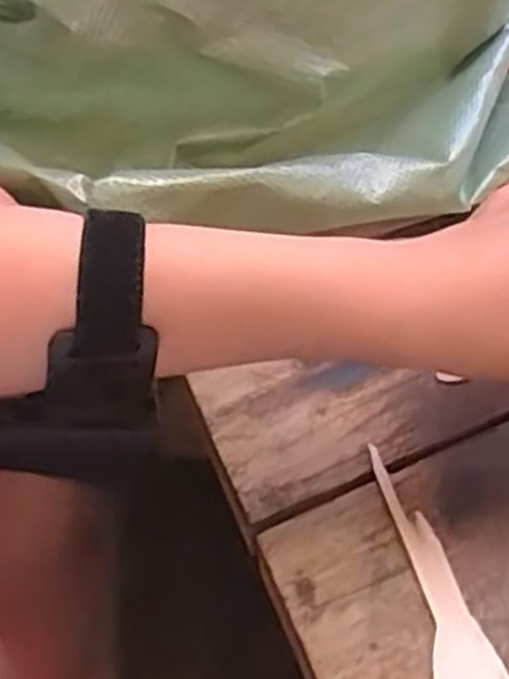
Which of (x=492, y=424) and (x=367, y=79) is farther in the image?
(x=367, y=79)

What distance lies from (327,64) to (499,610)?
0.837ft

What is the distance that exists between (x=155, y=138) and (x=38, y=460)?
203 millimetres

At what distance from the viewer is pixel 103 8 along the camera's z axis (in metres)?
0.40

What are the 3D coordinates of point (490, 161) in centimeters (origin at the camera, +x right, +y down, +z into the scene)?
(13.3, -10.0, 47.0)

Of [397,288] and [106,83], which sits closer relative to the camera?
[397,288]

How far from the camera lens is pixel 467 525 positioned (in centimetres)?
35.7

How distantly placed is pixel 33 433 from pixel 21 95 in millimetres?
230

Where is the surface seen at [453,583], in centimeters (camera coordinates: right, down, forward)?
(7.4, 8.6, 34.1)

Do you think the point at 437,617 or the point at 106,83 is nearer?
the point at 437,617

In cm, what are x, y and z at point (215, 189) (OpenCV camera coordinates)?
(-1.8, -7.2, 40.6)

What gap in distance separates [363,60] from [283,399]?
0.581 feet

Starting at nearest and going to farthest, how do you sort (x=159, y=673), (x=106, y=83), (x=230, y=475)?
(x=230, y=475)
(x=106, y=83)
(x=159, y=673)

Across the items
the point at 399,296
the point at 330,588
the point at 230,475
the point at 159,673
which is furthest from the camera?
the point at 159,673

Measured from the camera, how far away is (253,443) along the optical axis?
0.39 metres

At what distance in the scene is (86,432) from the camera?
1.080ft

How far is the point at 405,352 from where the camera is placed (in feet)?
1.03

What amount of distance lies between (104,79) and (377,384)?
0.21 m

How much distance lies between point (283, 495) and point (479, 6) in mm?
319

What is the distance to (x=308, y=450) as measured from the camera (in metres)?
0.39

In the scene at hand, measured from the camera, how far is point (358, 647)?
1.080ft

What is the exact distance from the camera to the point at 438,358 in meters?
0.31

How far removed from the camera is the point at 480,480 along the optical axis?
371 millimetres
